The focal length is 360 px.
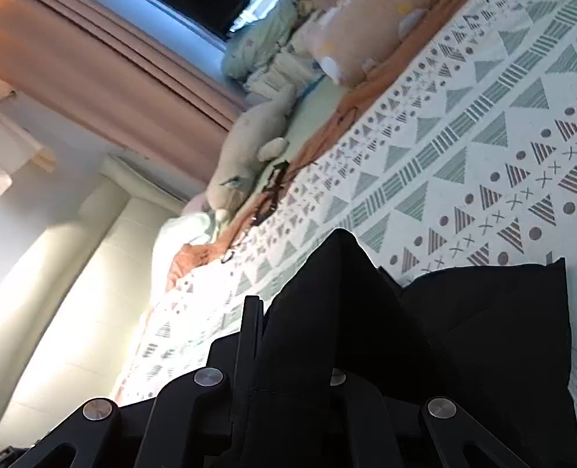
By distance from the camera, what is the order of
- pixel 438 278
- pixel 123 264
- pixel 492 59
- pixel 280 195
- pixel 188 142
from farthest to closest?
pixel 188 142
pixel 123 264
pixel 280 195
pixel 492 59
pixel 438 278

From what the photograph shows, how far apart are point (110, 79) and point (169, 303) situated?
1.229 m

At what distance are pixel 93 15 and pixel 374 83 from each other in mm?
1423

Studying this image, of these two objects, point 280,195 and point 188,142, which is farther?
point 188,142

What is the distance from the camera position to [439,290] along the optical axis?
35.8 cm

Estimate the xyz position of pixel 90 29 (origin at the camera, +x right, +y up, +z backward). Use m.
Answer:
(-0.967, 1.005, -1.368)

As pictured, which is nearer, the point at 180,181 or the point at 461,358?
the point at 461,358

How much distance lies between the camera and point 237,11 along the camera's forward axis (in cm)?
176.5

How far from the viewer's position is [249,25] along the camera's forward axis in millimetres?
1799

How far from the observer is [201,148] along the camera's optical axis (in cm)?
183.4

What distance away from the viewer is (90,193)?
169.0 cm

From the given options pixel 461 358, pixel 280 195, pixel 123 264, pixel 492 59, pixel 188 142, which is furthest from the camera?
pixel 188 142

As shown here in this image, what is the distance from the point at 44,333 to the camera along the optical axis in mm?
1088

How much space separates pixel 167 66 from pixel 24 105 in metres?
1.065

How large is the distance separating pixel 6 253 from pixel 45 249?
20.5 centimetres

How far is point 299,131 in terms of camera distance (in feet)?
4.257

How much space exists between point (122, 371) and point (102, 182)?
3.660ft

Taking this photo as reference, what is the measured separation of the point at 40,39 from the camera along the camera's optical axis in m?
1.380

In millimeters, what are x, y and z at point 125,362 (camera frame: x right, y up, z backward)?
(-600, -488, -1189)

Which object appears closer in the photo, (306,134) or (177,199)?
(306,134)

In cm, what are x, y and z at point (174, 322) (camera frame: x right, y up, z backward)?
(-36.1, -28.8, -108.8)

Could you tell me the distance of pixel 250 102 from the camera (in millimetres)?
1702

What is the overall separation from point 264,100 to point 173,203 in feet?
2.571
